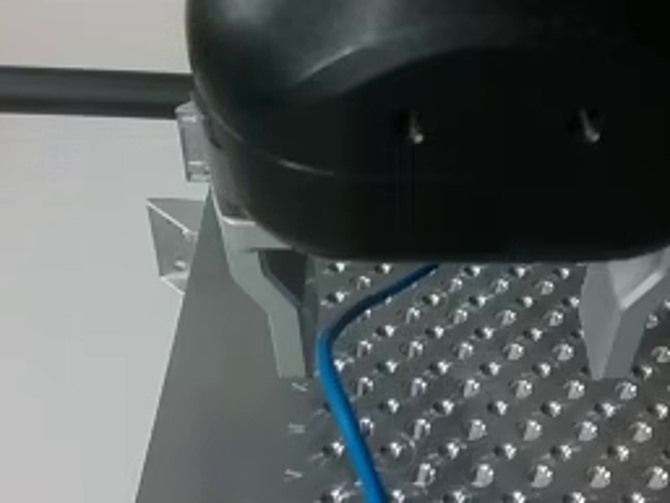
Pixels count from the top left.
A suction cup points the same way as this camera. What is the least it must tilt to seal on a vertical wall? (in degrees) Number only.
37
